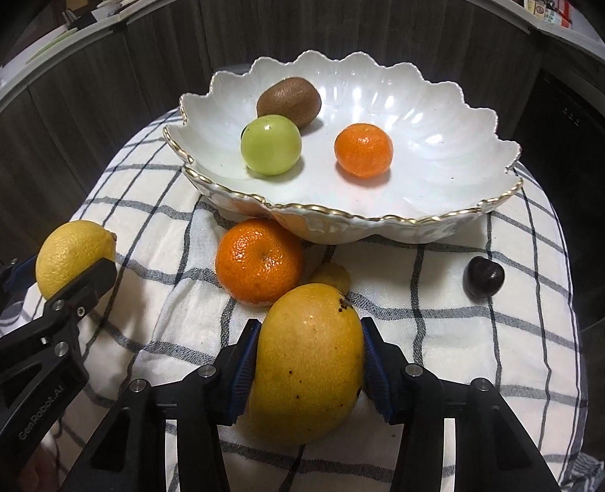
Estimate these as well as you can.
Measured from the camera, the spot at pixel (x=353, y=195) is 178 mm away.
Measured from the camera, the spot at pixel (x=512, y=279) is 139 mm away.
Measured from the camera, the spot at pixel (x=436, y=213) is 153 mm away.
